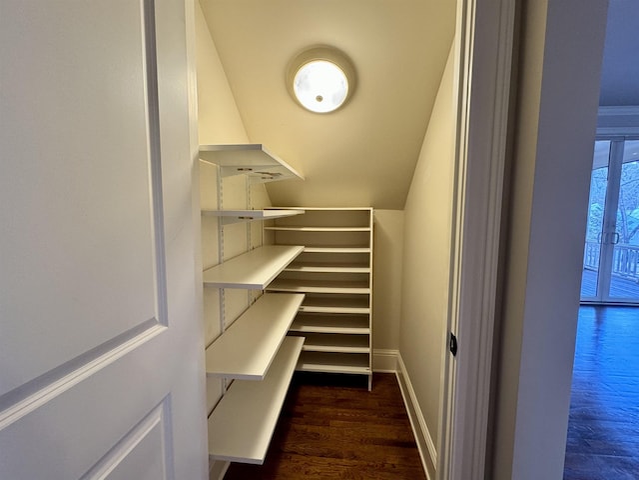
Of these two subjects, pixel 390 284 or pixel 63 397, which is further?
pixel 390 284

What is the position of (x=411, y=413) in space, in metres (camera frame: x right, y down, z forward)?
(0.60, 1.12, 1.86)

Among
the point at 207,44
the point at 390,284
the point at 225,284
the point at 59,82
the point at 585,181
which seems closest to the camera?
the point at 59,82

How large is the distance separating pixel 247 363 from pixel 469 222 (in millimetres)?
986

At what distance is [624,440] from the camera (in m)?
1.71

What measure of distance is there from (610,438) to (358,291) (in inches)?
67.7

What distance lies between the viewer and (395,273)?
247 centimetres

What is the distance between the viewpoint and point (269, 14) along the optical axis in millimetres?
1300

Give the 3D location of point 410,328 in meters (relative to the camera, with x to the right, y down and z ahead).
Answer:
(0.66, 0.63, 2.06)

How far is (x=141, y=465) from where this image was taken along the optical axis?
60 centimetres

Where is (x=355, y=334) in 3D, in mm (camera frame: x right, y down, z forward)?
(299, 774, 2352)

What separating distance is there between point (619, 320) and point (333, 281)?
396cm

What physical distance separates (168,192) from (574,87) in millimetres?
905

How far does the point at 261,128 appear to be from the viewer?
5.82ft

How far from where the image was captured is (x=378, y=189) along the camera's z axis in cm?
221

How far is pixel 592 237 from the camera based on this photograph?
14.0 ft

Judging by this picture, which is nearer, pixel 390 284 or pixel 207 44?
pixel 207 44

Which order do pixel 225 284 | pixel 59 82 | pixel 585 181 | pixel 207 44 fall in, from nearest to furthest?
1. pixel 59 82
2. pixel 585 181
3. pixel 225 284
4. pixel 207 44

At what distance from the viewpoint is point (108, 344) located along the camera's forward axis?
1.70 ft

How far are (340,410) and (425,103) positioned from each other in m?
2.00

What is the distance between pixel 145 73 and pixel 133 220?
0.31 meters

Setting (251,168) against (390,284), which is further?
(390,284)

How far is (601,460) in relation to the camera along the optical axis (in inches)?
62.1
